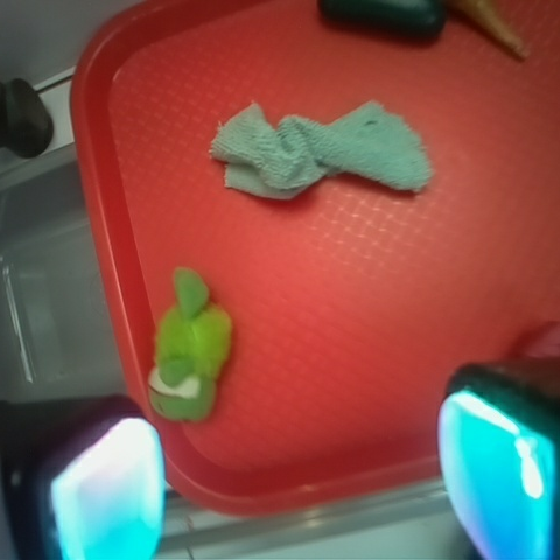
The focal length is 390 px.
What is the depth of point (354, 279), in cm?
20.1
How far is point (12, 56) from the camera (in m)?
0.212
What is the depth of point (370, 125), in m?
0.196
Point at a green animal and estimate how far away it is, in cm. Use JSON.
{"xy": [190, 348], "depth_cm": 17.6}
